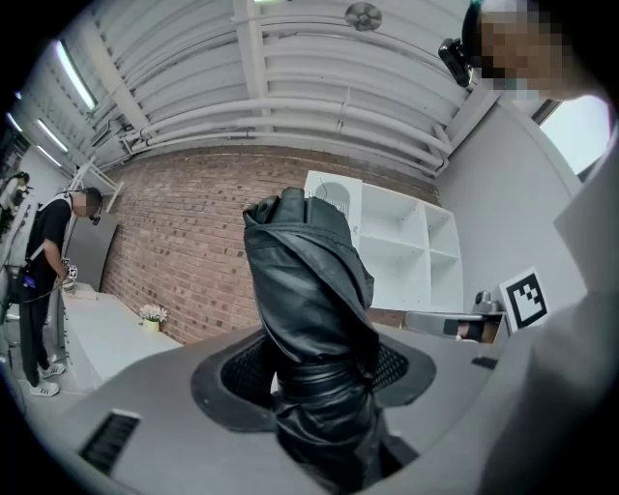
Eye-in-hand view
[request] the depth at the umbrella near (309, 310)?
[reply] 8.0 centimetres
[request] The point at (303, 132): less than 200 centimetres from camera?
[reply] Yes
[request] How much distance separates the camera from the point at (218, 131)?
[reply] 105.3 centimetres
